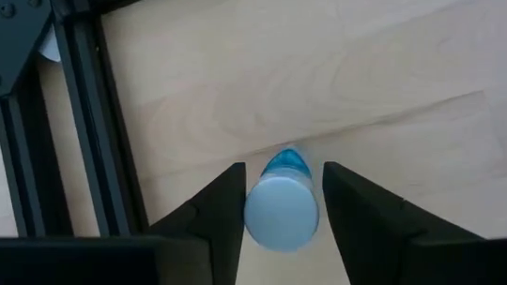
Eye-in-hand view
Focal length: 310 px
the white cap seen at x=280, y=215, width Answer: 22 millimeters wide.
